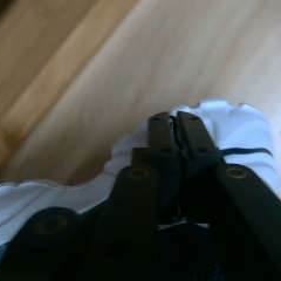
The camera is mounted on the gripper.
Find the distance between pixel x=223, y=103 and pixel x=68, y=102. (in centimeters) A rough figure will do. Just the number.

11

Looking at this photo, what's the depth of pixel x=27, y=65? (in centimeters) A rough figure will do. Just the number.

20

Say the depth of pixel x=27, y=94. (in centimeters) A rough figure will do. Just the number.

20

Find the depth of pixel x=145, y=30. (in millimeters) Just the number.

191

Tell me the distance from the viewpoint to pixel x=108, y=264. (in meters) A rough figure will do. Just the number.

0.05

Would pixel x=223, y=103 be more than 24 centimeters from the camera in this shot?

No

